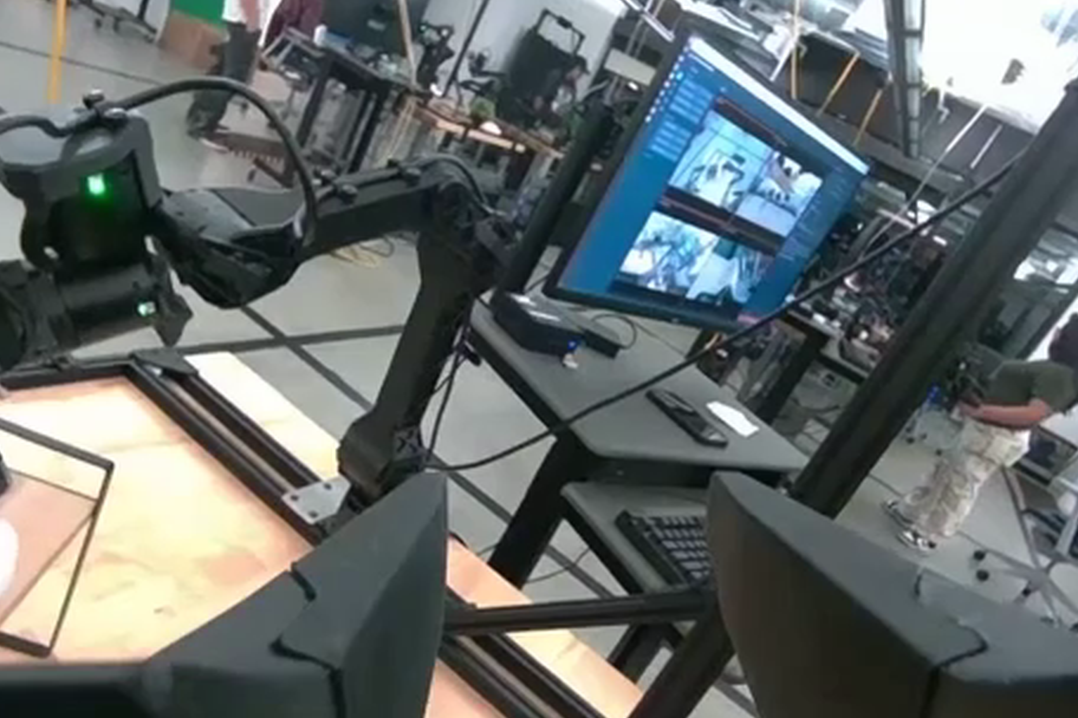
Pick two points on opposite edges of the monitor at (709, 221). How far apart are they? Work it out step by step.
Real size ≈ 38.8 cm
Edge pixels: (660, 317), (776, 95)
Size in the image = √((776 − 660)² + (317 − 95)²) = 250 px
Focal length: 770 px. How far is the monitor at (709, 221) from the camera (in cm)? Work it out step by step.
Distance from the camera = focal length × real size / size in the image = 770 × 38.8 / 250 = 119.5 cm
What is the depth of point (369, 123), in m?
4.44
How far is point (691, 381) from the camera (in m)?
1.45
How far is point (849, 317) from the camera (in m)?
3.51
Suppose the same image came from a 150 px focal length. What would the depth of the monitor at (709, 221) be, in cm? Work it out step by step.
Distance from the camera = focal length × real size / size in the image = 150 × 38.8 / 250 = 23.3 cm
